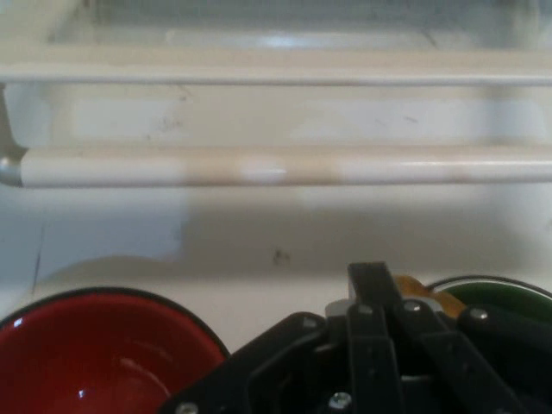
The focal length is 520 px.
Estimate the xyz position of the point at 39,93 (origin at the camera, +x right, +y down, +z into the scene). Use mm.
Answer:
(-181, -86, 401)

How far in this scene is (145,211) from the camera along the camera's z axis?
0.368m

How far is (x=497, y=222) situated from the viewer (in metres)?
0.381

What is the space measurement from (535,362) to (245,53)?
162mm

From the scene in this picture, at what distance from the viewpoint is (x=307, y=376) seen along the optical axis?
0.129m

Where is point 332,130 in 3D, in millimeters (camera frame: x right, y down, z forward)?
(43, -58, 401)

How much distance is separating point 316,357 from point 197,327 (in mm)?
184

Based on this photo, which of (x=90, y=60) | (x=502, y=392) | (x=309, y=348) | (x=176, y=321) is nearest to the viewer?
(x=502, y=392)

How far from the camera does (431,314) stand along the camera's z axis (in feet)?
0.439

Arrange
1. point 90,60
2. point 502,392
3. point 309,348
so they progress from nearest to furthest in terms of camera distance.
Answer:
point 502,392, point 309,348, point 90,60

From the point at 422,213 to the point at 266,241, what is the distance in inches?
4.55

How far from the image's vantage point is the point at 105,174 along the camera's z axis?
0.235m

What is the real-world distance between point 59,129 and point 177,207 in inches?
4.32

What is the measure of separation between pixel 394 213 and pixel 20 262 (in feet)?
0.851

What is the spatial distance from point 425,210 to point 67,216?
25.4 cm

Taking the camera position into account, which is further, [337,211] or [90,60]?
[337,211]

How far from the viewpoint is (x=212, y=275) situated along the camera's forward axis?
0.354 meters

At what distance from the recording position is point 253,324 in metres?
0.344

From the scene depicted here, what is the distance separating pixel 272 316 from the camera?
1.137ft

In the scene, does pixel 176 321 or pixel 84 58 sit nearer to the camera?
pixel 84 58

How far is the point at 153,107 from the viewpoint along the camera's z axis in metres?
0.400

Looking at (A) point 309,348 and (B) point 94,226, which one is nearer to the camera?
(A) point 309,348

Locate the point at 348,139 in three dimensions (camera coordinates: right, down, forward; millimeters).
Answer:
(55, -51, 399)
